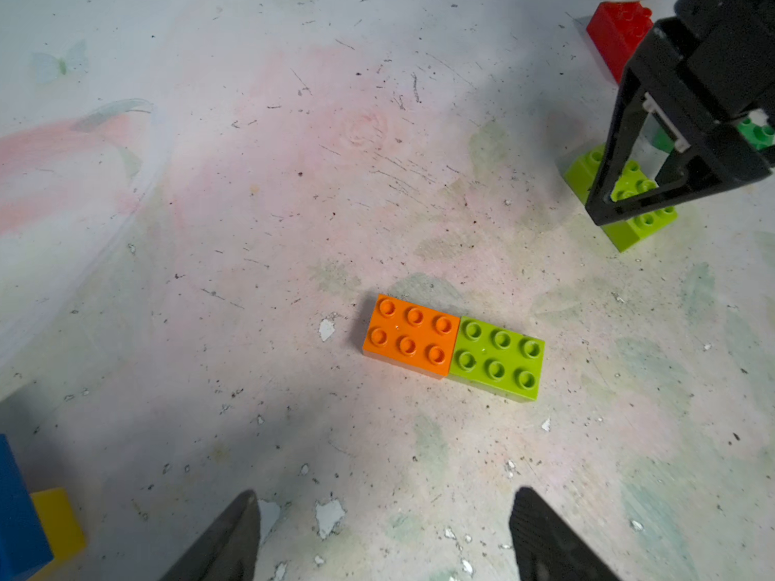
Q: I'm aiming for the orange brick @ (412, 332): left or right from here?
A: right
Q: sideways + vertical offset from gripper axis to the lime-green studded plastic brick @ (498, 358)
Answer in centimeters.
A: right: 5.9; down: 2.2
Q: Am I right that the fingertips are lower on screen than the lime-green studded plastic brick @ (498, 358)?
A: yes
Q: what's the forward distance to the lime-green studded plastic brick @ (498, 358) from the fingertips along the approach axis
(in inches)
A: 3.5
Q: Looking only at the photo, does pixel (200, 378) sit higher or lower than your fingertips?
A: higher
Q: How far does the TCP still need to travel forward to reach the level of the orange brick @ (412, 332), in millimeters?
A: 96
